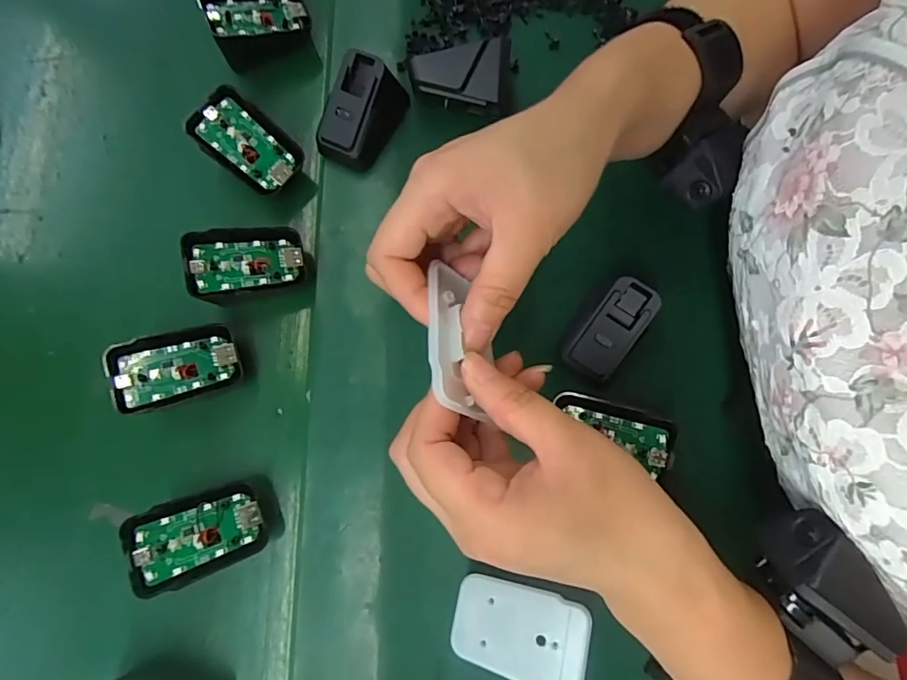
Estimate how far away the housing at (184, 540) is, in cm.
28.9
